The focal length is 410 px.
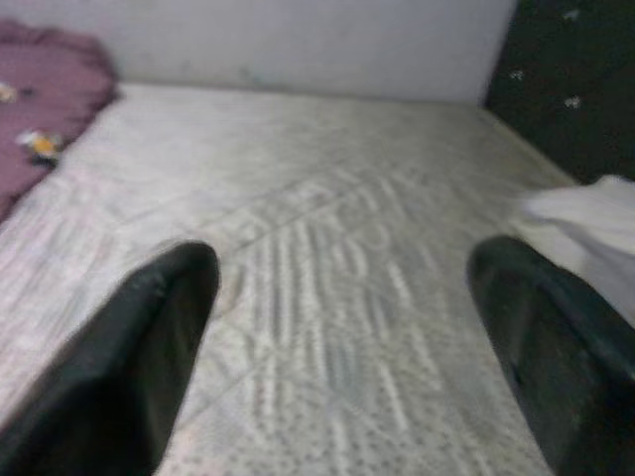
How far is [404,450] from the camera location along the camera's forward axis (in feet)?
1.417

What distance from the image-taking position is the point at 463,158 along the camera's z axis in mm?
1055

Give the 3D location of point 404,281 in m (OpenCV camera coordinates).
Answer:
(0.133, 0.071, 0.650)

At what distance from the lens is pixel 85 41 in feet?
3.687

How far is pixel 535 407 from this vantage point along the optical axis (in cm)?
7.7

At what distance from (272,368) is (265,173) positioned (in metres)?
0.489

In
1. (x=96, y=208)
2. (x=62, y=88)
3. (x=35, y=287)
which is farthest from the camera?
(x=62, y=88)

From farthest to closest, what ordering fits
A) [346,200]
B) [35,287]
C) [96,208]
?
[346,200], [96,208], [35,287]

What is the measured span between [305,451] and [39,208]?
1.999 feet

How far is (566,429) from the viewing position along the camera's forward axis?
0.226ft

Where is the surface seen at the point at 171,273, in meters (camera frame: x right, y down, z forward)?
(-0.029, 0.007, 0.079)

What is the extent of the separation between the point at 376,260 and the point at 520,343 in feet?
1.986

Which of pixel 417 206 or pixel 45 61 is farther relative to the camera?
pixel 45 61

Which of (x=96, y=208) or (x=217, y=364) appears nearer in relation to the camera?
(x=217, y=364)

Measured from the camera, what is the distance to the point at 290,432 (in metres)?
0.433

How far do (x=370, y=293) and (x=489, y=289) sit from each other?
0.532 meters

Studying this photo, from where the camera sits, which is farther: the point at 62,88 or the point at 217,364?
the point at 62,88

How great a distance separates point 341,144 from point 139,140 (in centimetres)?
48.3

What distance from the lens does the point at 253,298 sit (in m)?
0.583

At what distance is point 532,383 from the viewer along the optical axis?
0.077m

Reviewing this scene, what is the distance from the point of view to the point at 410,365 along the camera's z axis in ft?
1.711

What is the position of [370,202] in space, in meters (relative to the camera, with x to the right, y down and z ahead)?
(0.101, -0.069, 0.829)

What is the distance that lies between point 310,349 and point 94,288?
31.6cm
